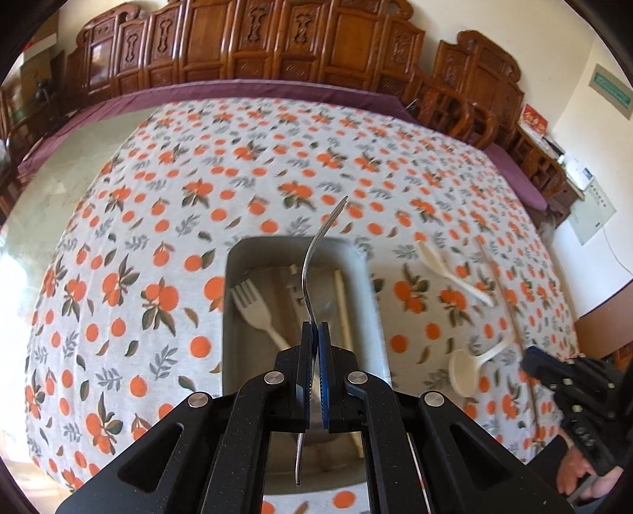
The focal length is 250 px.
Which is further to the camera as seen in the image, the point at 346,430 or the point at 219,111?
the point at 219,111

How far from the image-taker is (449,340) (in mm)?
246

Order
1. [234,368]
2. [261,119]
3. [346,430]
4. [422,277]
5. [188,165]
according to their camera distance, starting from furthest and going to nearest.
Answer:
[261,119] > [188,165] > [422,277] > [234,368] > [346,430]

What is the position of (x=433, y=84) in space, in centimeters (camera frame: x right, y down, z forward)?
(49.5, -74.4, 76.1)

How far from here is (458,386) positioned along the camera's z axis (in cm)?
21.3

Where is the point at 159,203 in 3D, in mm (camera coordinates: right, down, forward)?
(-218, -78, 284)

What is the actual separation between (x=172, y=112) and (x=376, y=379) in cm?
65.7

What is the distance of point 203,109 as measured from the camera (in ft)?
1.501

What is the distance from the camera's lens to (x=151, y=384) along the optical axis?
0.167 metres

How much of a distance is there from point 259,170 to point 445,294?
314 millimetres

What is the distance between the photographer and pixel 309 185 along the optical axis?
1.127ft

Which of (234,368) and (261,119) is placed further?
(261,119)

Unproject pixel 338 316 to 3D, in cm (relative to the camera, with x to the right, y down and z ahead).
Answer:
(2.2, 6.0, 23.9)

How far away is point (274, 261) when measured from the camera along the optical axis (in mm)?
244

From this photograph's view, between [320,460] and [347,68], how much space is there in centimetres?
135.0

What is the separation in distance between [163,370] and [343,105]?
3.265 feet

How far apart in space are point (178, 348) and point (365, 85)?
1293mm

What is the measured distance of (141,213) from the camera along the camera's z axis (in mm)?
269

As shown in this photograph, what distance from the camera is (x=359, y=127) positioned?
495 millimetres

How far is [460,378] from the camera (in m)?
0.217

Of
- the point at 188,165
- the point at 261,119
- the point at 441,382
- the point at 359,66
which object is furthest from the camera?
the point at 359,66

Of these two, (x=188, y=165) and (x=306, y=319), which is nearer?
(x=306, y=319)

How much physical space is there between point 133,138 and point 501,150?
171.8 centimetres
